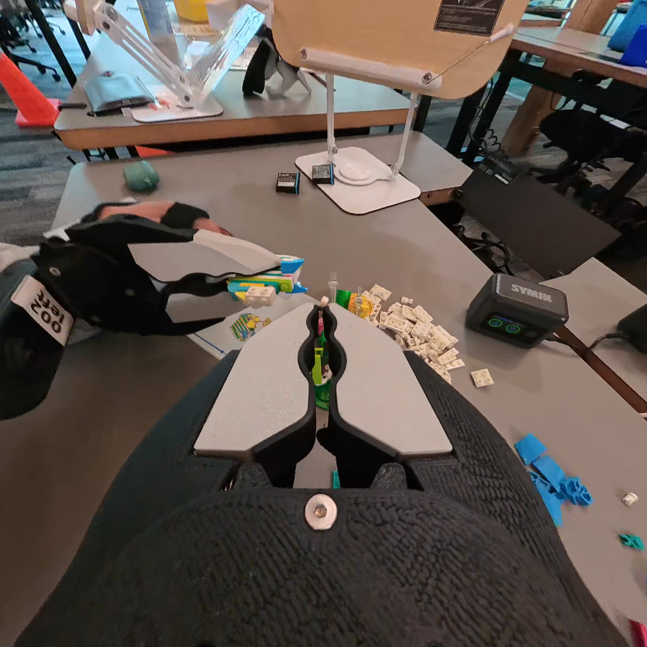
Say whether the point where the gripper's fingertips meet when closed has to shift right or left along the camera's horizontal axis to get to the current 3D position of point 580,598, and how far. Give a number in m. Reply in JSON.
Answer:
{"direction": "right", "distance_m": 0.042}

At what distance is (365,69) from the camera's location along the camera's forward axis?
38.2cm

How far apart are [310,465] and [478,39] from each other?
514 millimetres

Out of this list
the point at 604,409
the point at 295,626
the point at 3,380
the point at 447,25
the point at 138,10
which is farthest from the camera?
the point at 138,10

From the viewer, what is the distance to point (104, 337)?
29.4 cm

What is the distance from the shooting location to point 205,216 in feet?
0.668

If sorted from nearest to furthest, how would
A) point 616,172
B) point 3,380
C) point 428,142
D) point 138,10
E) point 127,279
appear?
point 3,380
point 127,279
point 428,142
point 138,10
point 616,172

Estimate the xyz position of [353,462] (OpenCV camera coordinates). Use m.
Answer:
(0.008, 0.038, 0.073)

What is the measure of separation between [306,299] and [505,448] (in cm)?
28.7

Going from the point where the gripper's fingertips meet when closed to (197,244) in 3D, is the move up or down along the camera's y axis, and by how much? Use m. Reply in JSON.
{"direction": "up", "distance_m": 0.041}

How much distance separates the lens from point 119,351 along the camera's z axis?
28.5 centimetres

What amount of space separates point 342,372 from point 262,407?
27 mm

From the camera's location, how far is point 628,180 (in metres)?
1.361

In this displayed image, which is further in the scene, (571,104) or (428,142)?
(571,104)

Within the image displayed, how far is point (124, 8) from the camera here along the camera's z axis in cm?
132.7

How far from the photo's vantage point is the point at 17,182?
1.760m

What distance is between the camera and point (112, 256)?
170 mm

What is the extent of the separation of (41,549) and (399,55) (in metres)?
0.626

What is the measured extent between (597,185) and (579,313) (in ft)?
6.117

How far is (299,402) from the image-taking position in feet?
0.250

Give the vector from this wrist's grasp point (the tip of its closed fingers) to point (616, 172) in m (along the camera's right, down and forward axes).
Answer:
(2.372, -1.216, 2.050)

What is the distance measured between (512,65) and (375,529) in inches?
89.37

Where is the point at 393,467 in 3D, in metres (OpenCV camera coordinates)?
(0.015, 0.032, 0.060)

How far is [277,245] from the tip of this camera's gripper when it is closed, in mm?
283

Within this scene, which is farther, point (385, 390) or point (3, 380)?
point (3, 380)

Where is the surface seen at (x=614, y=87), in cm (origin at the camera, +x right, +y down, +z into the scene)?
(120.7, -97.8, 112.5)

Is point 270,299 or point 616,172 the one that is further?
point 616,172
